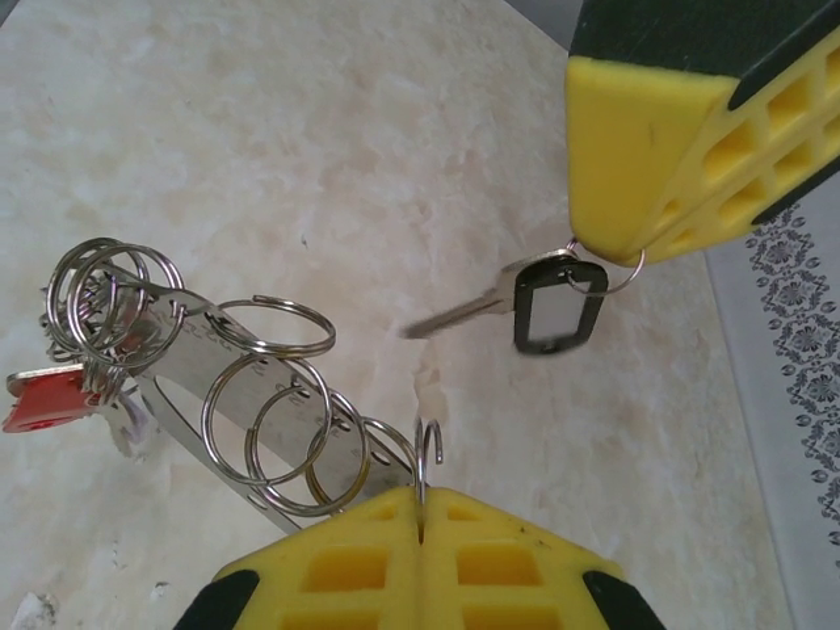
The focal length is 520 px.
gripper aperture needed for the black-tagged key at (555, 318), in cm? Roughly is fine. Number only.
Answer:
2
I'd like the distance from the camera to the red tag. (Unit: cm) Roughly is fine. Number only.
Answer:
14
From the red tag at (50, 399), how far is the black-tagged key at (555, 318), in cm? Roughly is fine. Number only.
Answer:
14
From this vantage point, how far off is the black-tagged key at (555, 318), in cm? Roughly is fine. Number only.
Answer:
13
